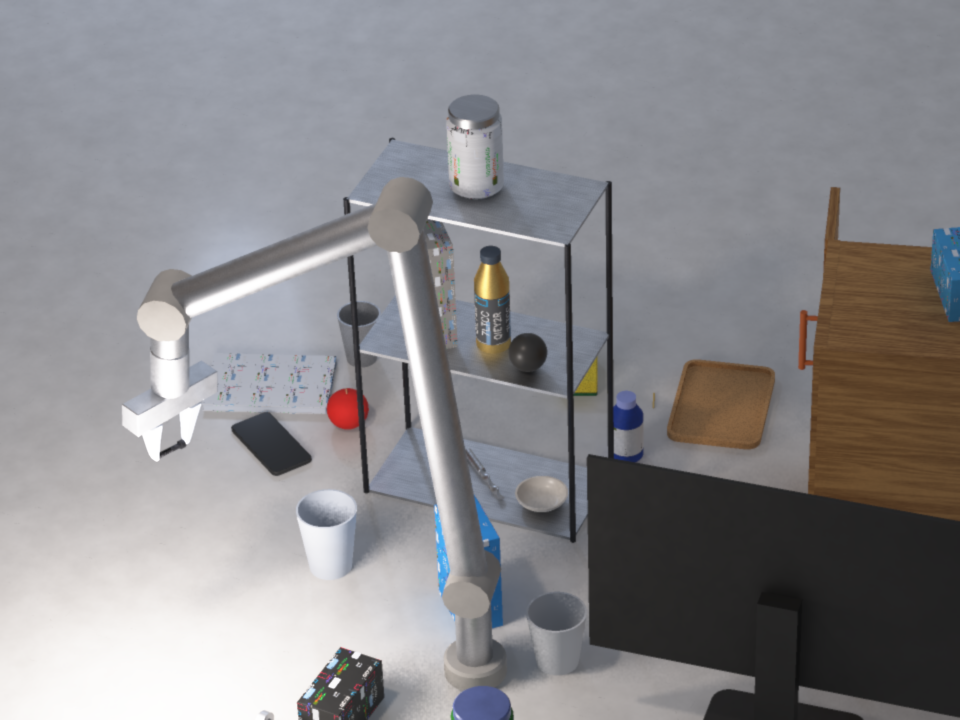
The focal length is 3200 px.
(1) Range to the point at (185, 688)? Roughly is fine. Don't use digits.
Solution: four hundred fifty-three centimetres
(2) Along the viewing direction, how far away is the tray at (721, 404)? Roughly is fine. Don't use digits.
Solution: five hundred one centimetres
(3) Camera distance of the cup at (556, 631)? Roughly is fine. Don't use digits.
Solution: four hundred forty-six centimetres
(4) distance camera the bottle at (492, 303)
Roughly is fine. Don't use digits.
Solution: four hundred sixty-three centimetres
